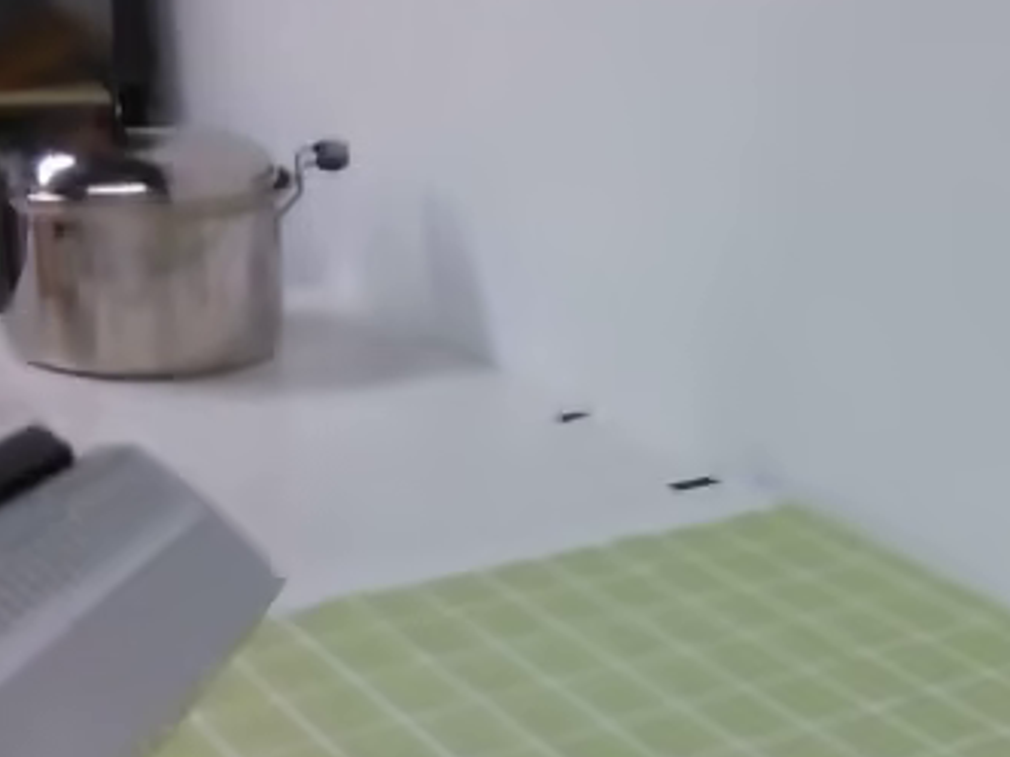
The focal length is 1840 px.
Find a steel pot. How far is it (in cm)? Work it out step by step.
Pixel: (141, 241)
Edge pixels: (176, 126), (176, 375)
Size in pixels = 375 - 126 = 249 px
Physical size ≈ 18.4 cm
Depth = focal length * physical size / size in pixels = 1840 * 18.4 / 249 = 136.0 cm
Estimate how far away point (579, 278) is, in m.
1.268
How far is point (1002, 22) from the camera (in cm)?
91.2
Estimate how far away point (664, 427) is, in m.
1.218
